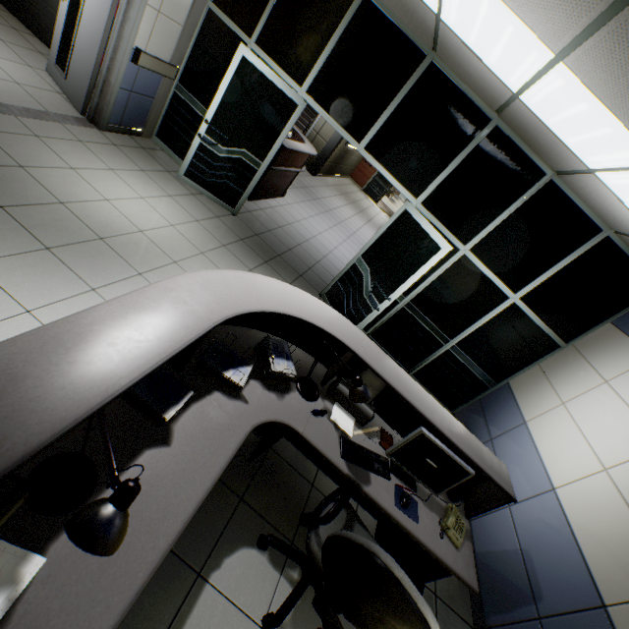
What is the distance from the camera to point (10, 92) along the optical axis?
3.62 meters

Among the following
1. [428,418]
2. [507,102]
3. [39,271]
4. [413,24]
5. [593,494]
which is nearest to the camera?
[428,418]

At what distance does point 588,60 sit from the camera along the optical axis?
1.82 m

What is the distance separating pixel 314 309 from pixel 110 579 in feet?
5.51

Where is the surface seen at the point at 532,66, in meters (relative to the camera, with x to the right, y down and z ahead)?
(1.60, -1.82, 2.31)

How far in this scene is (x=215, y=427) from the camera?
166 centimetres

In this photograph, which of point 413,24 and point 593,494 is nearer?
point 593,494

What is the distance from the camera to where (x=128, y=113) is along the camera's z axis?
447cm

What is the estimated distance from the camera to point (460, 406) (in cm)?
530

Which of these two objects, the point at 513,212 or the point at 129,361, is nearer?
the point at 129,361

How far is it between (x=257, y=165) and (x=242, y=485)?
427 cm

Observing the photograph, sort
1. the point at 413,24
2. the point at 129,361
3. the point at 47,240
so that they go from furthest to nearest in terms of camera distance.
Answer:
1. the point at 413,24
2. the point at 47,240
3. the point at 129,361

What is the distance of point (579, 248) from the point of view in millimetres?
3975

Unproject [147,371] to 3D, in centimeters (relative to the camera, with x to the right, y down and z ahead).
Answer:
(-61, 21, 115)

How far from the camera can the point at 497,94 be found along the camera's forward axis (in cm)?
320

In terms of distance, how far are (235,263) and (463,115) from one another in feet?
11.2

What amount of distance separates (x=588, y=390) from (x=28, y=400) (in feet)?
16.2

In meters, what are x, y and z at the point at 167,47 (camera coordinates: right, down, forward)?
(-1.97, -3.58, 4.21)

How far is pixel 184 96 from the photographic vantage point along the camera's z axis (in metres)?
4.73

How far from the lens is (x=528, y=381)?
179 inches

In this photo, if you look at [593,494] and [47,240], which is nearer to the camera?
[47,240]

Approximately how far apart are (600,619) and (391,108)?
5243mm

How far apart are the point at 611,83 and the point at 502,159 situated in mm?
2232
